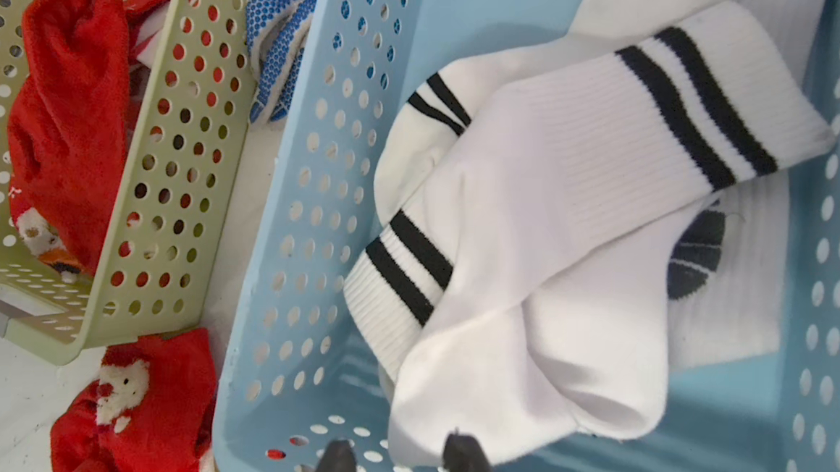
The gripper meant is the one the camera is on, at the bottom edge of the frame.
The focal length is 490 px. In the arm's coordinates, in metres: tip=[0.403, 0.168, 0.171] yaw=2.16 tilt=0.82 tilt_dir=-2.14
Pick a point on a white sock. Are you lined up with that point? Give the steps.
White sock: at (595, 147)
Spot straight below the gripper: (495, 406)
Offset right in the image: about 0.041 m
Offset up in the image: about 0.088 m
Image right, in the arm's axes = (cos(yaw), sin(yaw)) = (cos(2.16), sin(2.16)) = (-0.556, 0.831)
Image up, in the arm's axes = (-sin(yaw), cos(yaw)) = (-0.831, -0.556)
Move = offset right * image right + offset up * image up = 0.041 * (-0.556, 0.831) + 0.088 * (-0.831, -0.556) = (-0.096, -0.015) m
Goal = tip + move = (0.403, 0.168) + (-0.096, -0.015) = (0.307, 0.153) m
Length of the move = sqrt((-0.096)^2 + (-0.015)^2) = 0.097 m
Lined up (within 0.02 m)? 0.097 >= 0.02, so no
